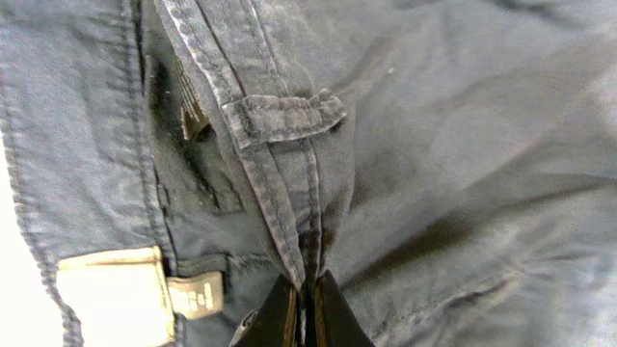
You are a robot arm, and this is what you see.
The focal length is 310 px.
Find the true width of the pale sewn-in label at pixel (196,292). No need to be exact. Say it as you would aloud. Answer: Two centimetres.
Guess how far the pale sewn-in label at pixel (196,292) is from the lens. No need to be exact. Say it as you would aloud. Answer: Thirteen centimetres.
